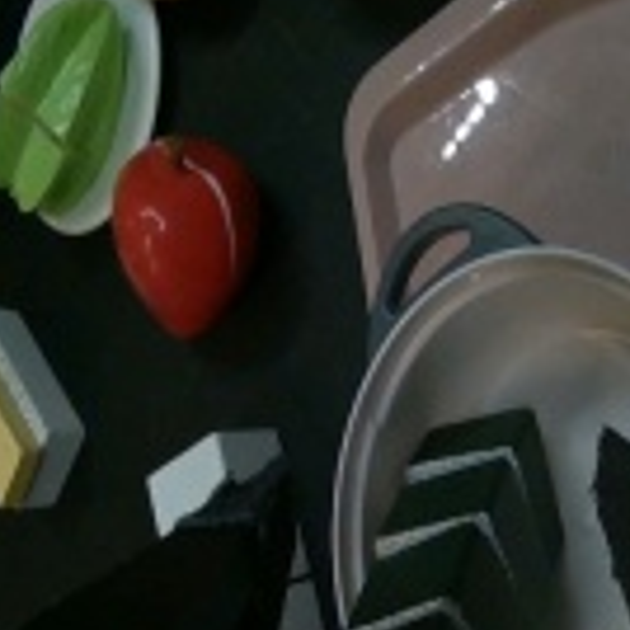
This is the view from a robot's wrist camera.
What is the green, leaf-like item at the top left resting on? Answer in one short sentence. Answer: It is resting on a white dish.
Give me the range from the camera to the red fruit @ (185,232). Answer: 11.1 in
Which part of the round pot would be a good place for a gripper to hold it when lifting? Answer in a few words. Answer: By its side handle
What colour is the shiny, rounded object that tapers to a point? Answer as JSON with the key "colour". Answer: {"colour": "red"}
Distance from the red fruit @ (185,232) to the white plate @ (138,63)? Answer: 3.7 in
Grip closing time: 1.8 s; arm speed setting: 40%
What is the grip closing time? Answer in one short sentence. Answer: The grip closing time is 1.8 s.
